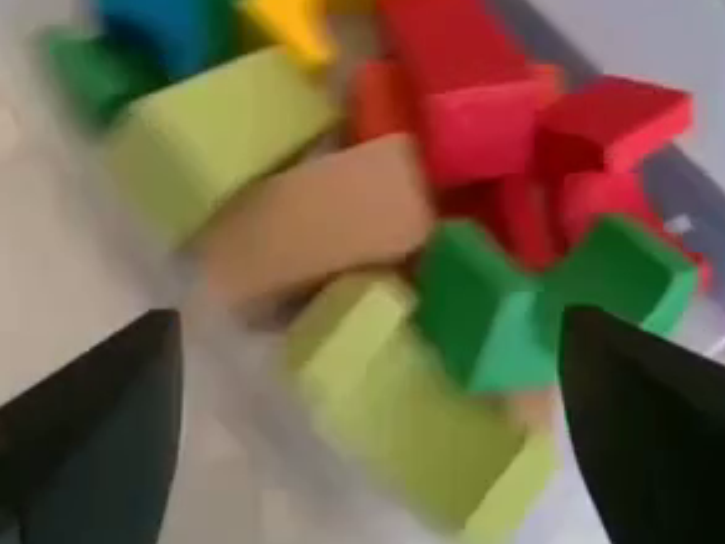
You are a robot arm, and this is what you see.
1. Would a 1 cm slot accommodate the green block at (214, 132) widthwise? True or false?
false
2. From where this photo was taken, how far away is the green block at (214, 132) in centimeters?
roughly 19 cm
